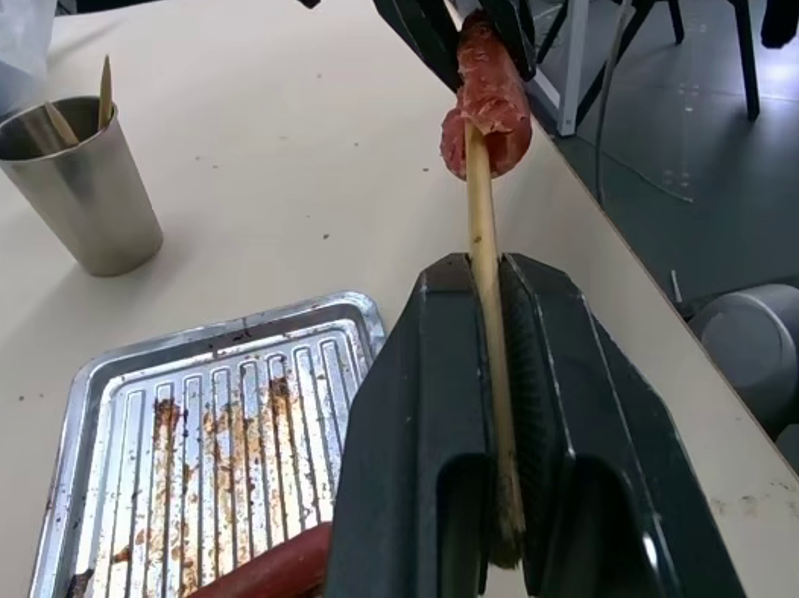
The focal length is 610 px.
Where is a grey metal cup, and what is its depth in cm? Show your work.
Location: (76, 179)
Endpoints: (43, 218), (126, 147)
Size in the image = √((126 - 43)² + (218 - 147)²) = 109 px
Real size ≈ 5.6 cm
Distance from the camera = focal length × real size / size in the image = 610 × 5.6 / 109 = 31.3 cm
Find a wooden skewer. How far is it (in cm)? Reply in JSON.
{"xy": [482, 225], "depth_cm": 10.3}
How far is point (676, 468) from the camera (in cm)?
6.0
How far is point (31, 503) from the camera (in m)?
0.239
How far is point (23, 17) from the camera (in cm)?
46.8
